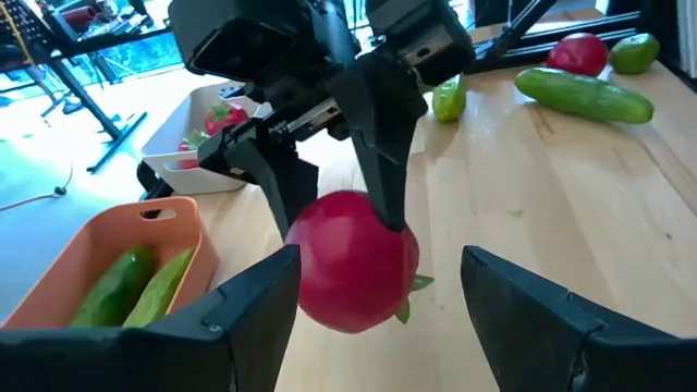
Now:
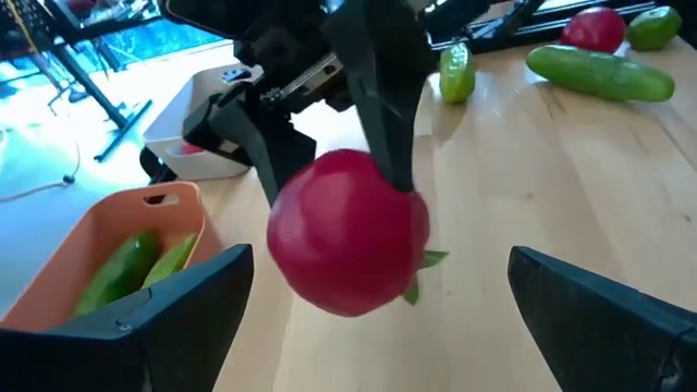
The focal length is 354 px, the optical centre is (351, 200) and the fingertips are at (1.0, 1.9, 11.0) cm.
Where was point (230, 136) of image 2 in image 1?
[240, 165]
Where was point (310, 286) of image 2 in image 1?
[319, 309]
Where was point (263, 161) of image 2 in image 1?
[272, 191]
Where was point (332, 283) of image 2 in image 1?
[337, 307]
